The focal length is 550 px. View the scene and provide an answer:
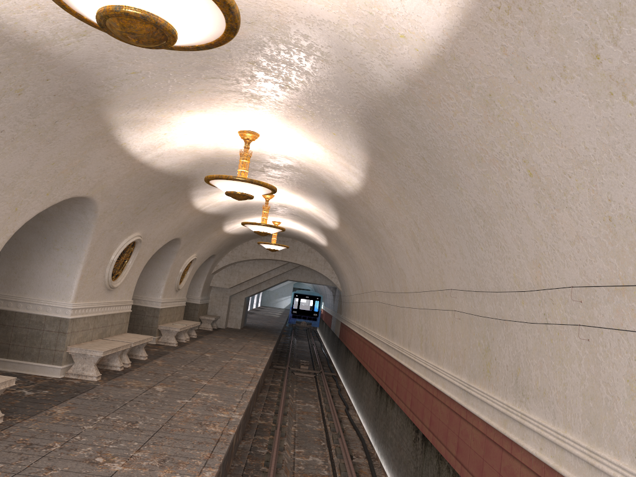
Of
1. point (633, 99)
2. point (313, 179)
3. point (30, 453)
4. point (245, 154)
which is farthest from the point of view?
point (313, 179)

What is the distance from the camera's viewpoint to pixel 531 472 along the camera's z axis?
13.3 feet

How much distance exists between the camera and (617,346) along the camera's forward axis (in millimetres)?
3047

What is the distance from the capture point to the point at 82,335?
9.81 meters

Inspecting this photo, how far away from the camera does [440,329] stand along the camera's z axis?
22.6 feet

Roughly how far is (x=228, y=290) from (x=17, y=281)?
1430 centimetres

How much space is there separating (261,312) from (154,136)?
3698cm

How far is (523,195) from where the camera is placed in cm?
369

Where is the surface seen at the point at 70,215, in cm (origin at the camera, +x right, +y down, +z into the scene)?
(-390, -37, 869)

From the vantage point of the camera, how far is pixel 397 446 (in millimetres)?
9201

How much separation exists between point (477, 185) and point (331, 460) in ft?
24.8

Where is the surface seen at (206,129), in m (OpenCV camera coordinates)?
(-1.53, -1.49, 7.54)

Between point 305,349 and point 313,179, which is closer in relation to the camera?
point 313,179

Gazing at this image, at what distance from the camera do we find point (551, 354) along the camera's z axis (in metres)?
3.85

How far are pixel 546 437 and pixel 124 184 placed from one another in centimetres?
690

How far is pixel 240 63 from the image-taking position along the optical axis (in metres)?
5.30

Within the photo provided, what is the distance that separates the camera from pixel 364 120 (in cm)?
544

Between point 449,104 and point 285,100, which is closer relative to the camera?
point 449,104

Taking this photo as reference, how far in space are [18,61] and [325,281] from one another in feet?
66.5

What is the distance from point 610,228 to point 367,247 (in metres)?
8.10

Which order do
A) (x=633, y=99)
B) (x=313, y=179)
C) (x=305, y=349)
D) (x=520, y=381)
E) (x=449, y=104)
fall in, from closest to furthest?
(x=633, y=99), (x=449, y=104), (x=520, y=381), (x=313, y=179), (x=305, y=349)

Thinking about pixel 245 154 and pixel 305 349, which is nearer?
pixel 245 154

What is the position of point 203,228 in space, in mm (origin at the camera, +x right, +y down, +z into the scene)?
(-3102, -277, 14912)
